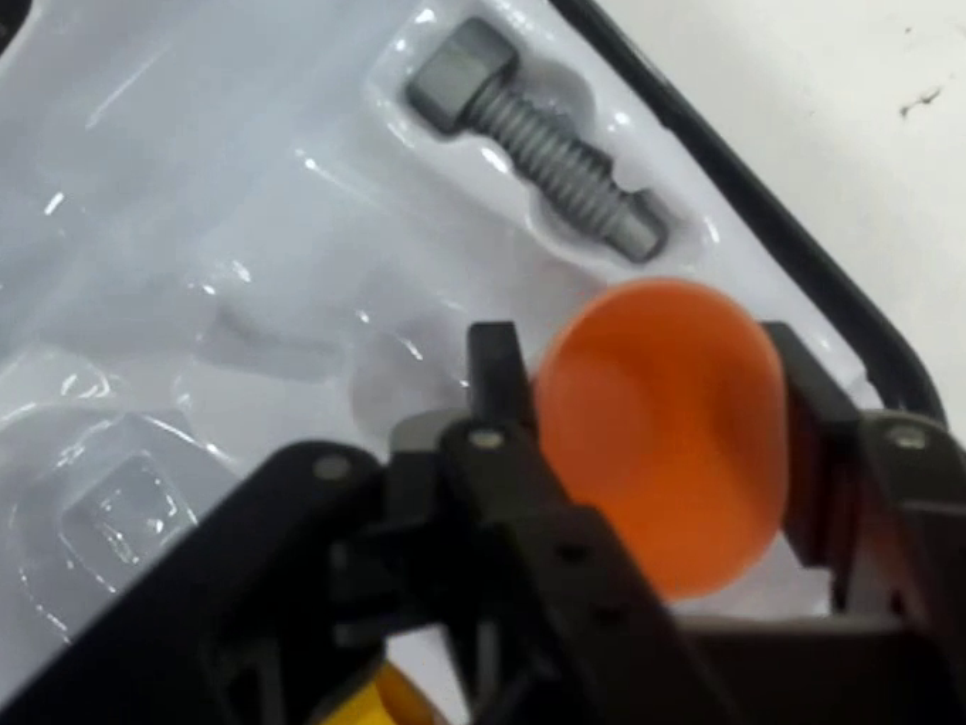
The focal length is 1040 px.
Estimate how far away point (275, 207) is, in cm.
22.4
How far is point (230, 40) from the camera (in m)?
0.22
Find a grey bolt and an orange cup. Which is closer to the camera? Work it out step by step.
Grey bolt: at (464, 100), depth ~ 18.6 cm
Orange cup: at (658, 376), depth ~ 15.9 cm
Comparison: 15.9 < 18.6
Answer: orange cup
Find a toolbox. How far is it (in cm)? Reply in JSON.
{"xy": [287, 138], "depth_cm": 22.2}
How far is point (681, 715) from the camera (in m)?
0.07
